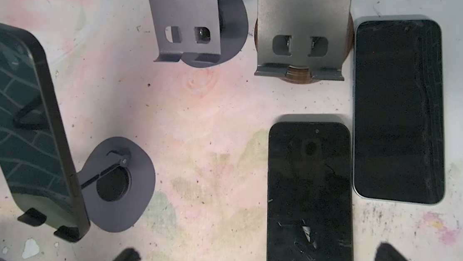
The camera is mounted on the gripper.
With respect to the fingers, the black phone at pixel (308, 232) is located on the right.
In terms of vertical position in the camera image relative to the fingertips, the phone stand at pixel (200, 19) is further up.
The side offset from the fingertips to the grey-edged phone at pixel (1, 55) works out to 0.140 m to the left.
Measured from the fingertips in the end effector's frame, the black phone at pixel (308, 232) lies 0.050 m to the right, 0.116 m down and 0.104 m forward.
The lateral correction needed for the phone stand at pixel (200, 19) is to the left.
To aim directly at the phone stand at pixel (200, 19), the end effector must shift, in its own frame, up.
